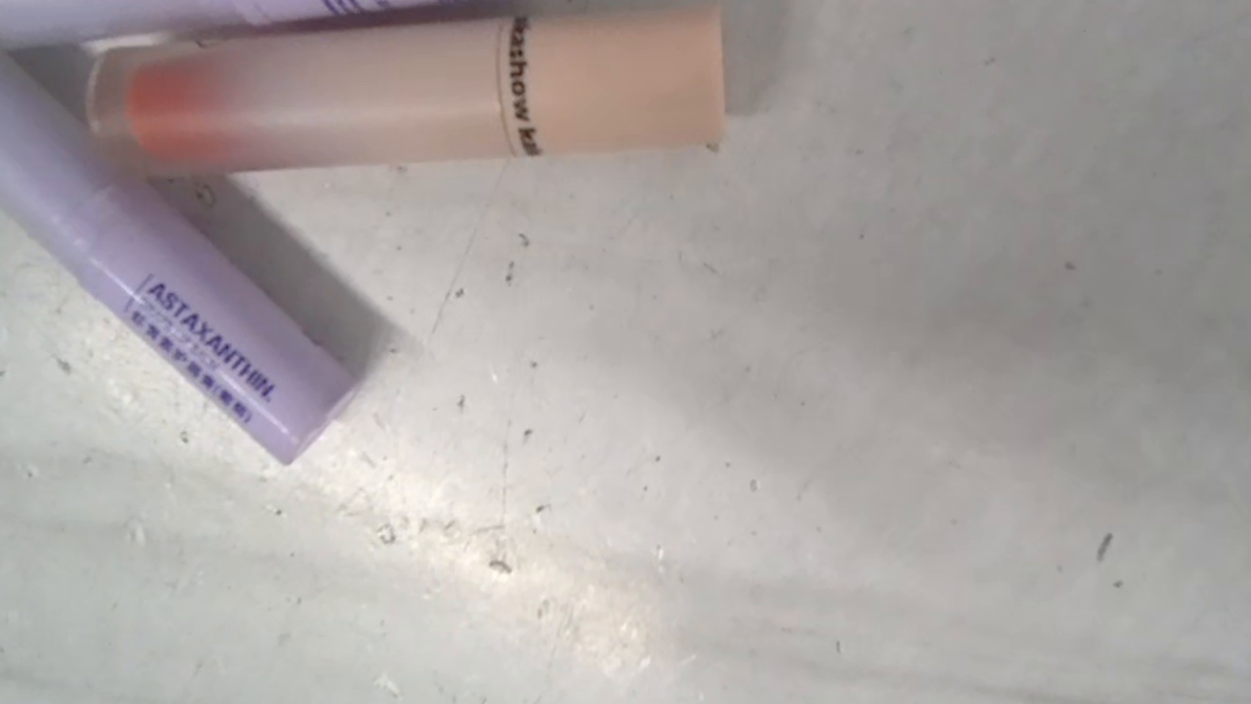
For moving the peach tube @ <412, 88> to the lavender tube @ <123, 245>, state the direction in the image: up or down.
[A] down [B] up
=> A
Is it left or right that the lavender tube @ <123, 245> needs to move in order to be horizontally centred in the image?
[A] left [B] right
=> B
With the peach tube @ <412, 88> as the goal, is the required motion of the lavender tube @ <123, 245> to the left or to the right in the image?
[A] right [B] left
=> A
